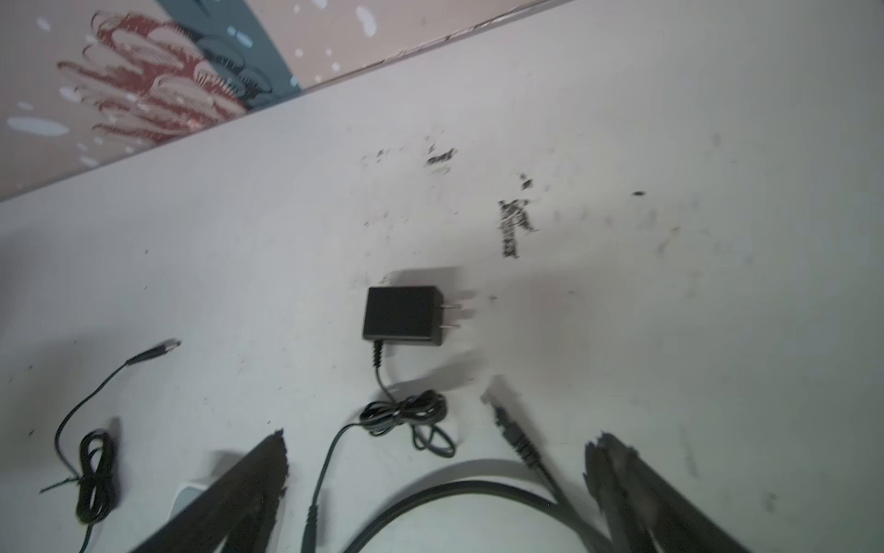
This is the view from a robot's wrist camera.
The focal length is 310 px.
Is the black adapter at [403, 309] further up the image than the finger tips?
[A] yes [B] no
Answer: A
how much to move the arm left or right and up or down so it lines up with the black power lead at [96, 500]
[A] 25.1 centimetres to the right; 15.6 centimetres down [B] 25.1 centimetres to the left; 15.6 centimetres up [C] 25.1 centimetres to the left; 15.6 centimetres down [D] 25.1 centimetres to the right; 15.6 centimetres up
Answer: C
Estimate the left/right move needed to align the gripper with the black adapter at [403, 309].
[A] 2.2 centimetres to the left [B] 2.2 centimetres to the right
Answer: A
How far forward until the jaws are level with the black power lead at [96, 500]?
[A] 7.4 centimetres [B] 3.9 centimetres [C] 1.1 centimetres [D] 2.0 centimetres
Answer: A
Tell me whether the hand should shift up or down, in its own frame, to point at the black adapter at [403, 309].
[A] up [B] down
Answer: B
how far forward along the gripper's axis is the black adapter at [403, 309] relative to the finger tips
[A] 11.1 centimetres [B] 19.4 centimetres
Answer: A
